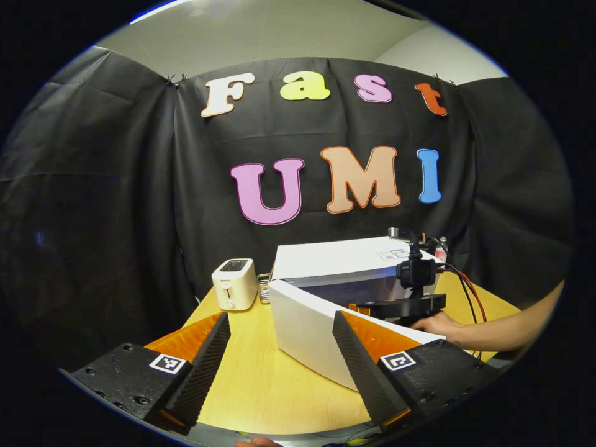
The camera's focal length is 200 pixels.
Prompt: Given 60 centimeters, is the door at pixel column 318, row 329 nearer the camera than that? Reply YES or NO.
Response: YES.

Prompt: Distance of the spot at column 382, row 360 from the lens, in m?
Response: 0.067 meters.

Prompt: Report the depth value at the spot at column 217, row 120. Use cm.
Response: 72.6 centimeters.

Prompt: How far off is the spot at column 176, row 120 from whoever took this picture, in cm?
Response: 70.9 centimeters.

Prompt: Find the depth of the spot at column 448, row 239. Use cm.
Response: 82.7 centimeters.

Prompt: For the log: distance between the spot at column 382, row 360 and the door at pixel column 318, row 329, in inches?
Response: 9.0 inches.

